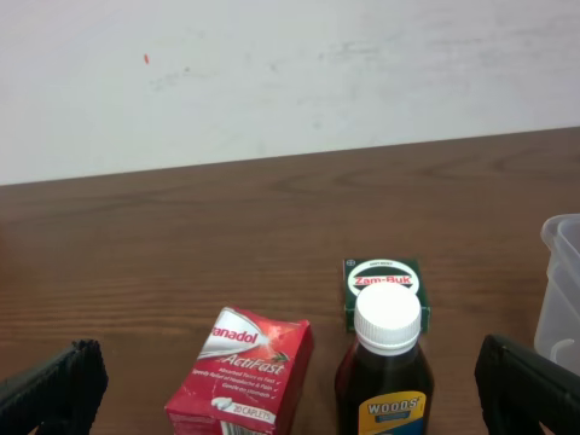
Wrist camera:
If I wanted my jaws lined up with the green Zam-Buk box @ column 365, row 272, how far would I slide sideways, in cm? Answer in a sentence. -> Measured sideways from the fingers, the position of the green Zam-Buk box @ column 365, row 272 is 7.1 cm right.
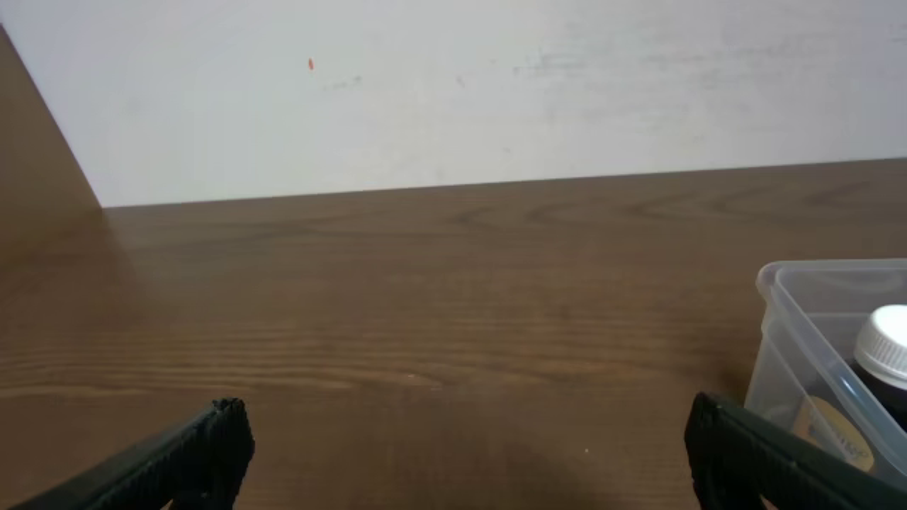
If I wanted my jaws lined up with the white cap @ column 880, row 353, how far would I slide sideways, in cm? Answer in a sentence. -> Measured sideways from the fingers, the position of the white cap @ column 880, row 353 is 16.6 cm right.
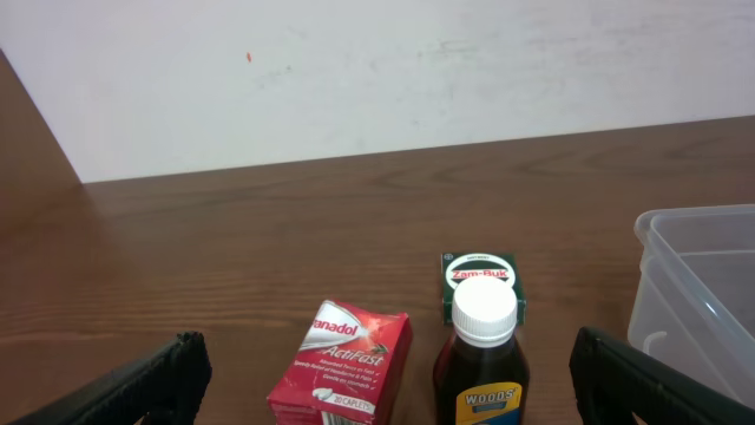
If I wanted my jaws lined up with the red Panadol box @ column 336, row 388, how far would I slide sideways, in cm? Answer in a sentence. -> Measured sideways from the fingers, the position of the red Panadol box @ column 336, row 388 is 2.6 cm left.
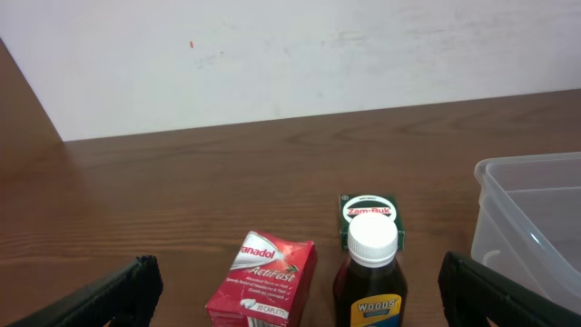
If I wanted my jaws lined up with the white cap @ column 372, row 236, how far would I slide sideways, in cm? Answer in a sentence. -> Measured sideways from the fingers, the position of the white cap @ column 372, row 236 is 4.9 cm right.
